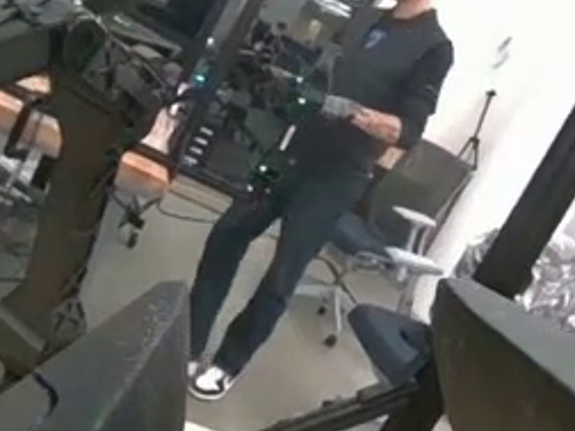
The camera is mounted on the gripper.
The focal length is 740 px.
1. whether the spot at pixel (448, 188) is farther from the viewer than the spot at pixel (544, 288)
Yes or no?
Yes.
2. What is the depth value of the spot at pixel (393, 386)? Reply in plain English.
Somewhere near 74.4cm.
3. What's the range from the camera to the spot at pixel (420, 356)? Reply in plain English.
76.2cm from the camera.
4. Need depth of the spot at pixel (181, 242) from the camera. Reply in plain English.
388.3cm from the camera.
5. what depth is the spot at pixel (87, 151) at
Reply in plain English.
It's roughly 56.4cm from the lens.
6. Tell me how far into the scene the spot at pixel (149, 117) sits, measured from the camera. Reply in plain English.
Close to 56.1cm.
